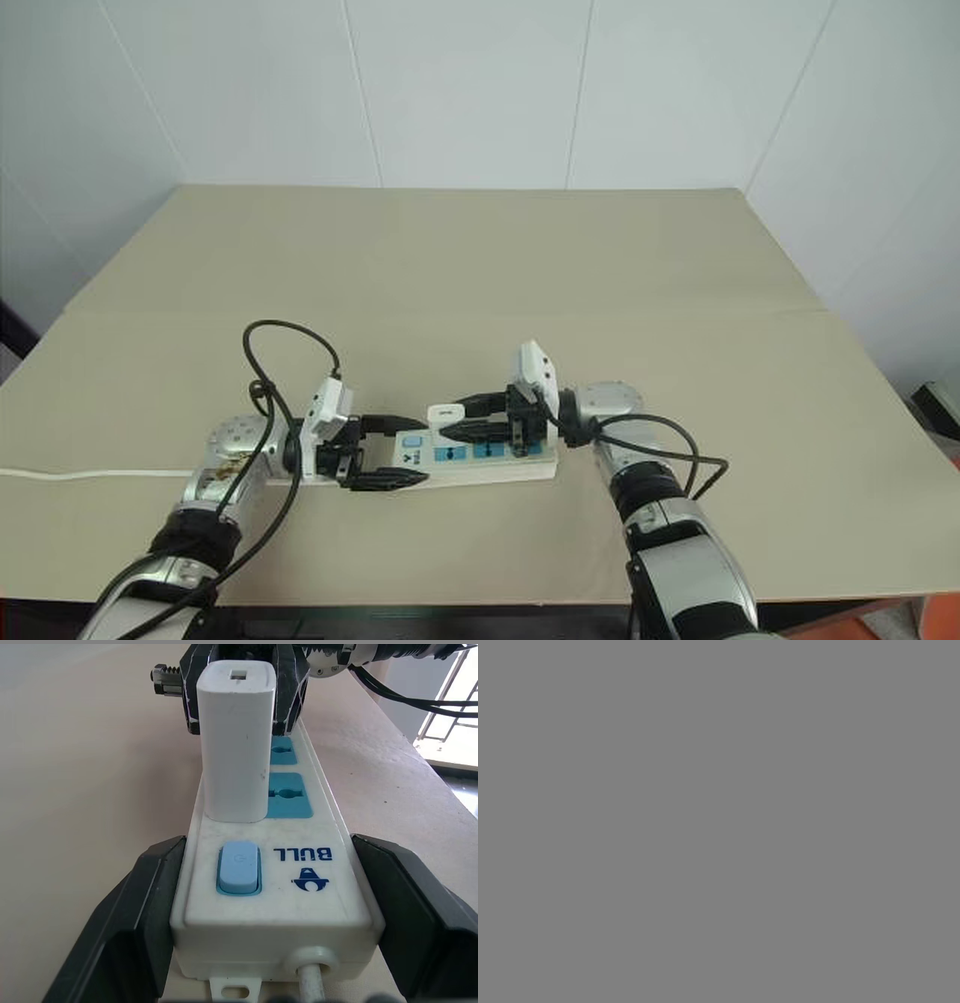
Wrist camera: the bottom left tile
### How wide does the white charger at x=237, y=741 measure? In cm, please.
2.1cm

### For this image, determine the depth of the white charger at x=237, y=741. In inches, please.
3.4in

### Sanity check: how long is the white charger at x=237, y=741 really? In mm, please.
54mm

